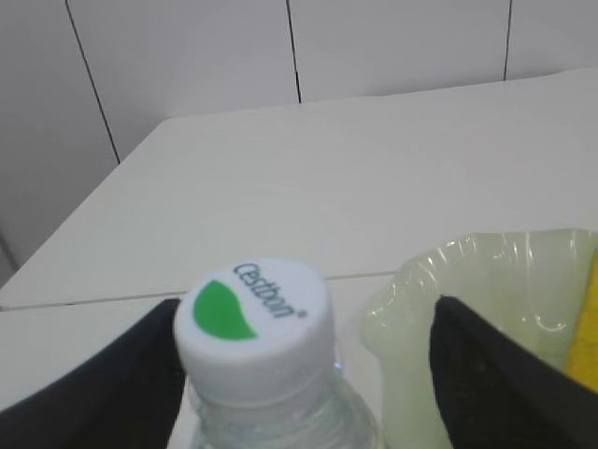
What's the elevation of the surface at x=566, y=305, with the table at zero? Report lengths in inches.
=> 0.9 inches
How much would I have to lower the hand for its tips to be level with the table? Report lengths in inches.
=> 6.1 inches
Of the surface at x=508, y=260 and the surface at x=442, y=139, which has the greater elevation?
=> the surface at x=508, y=260
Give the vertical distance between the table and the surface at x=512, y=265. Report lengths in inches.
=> 1.7 inches
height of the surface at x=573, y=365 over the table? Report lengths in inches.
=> 1.4 inches
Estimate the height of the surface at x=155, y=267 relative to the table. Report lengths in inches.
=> 0.0 inches
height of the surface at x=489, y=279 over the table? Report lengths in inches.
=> 1.4 inches
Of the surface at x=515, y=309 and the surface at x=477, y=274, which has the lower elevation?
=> the surface at x=515, y=309
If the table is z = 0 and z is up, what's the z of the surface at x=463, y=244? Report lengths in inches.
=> 2.3 inches
